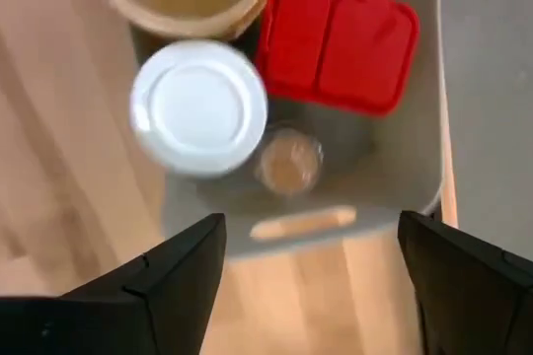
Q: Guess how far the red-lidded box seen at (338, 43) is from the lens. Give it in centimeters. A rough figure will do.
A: 13 centimeters.
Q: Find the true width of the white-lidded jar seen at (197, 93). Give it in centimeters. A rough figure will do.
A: 4 centimeters.
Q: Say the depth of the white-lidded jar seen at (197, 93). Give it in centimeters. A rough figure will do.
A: 10 centimeters.
